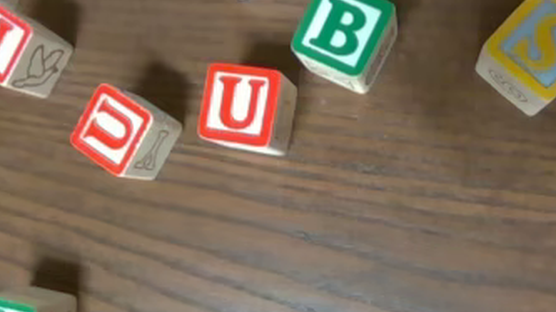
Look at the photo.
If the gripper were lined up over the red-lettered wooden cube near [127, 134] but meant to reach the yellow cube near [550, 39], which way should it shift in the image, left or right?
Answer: right
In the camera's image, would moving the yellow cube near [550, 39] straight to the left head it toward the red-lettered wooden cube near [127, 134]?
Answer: yes
